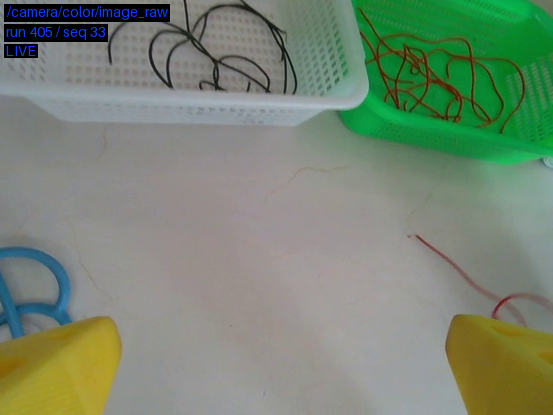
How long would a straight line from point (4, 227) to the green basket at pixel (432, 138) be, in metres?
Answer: 0.474 m
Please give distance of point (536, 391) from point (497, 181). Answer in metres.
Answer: 0.534 m
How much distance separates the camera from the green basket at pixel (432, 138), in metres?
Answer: 0.430 m
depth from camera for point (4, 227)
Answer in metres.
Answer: 0.304 m
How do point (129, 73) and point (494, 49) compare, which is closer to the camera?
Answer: Point (129, 73)
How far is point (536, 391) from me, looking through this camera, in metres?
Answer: 0.063 m
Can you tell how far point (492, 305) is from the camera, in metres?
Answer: 0.436 m
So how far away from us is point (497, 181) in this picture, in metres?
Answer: 0.509 m
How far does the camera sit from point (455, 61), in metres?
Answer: 0.558 m
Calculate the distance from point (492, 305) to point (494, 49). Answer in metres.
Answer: 0.418 m
